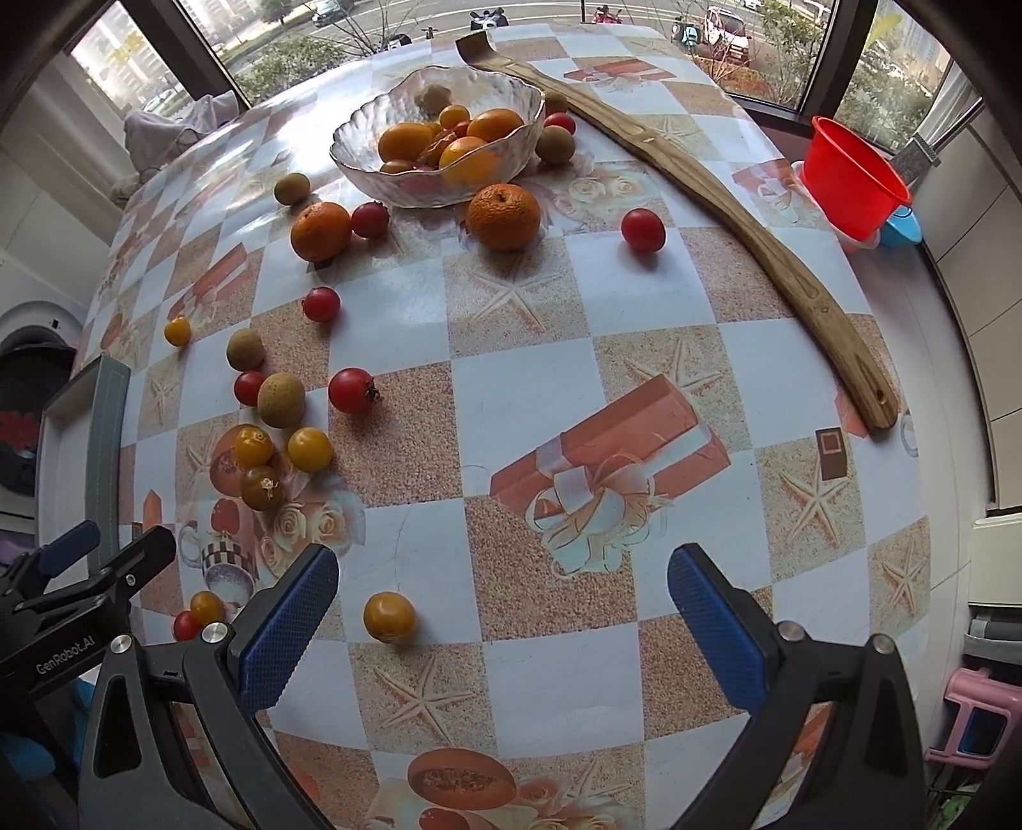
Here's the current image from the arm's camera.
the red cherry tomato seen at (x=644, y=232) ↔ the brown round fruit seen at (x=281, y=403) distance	19.5 cm.
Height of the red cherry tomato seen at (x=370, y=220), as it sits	1.9 cm.
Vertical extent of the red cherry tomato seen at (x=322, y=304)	1.6 cm.
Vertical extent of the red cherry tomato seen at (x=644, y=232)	2.0 cm.
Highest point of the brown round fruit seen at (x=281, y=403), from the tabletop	2.4 cm.
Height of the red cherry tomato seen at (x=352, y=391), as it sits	1.8 cm.
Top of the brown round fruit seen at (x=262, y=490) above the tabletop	1.8 cm.
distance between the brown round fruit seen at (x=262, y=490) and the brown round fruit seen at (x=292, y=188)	21.4 cm.
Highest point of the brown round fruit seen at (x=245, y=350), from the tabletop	2.1 cm.
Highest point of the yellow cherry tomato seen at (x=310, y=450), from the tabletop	1.9 cm.
